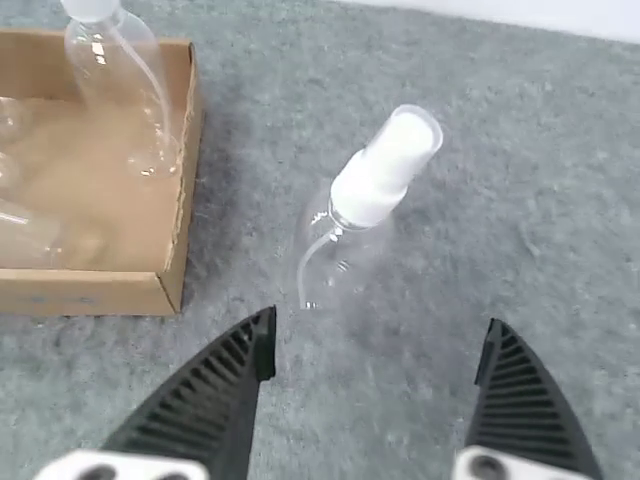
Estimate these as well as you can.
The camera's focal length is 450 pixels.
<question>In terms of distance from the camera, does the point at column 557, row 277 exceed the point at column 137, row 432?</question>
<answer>Yes.</answer>
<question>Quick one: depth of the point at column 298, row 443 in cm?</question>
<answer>~22.3 centimeters.</answer>
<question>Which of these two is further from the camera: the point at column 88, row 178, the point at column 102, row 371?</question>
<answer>The point at column 88, row 178.</answer>
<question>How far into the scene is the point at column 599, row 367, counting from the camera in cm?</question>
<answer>~25.3 centimeters.</answer>
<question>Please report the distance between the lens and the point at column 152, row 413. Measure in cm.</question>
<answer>~9.0 centimeters.</answer>
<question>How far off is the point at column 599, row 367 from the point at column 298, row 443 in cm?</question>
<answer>~17.1 centimeters.</answer>
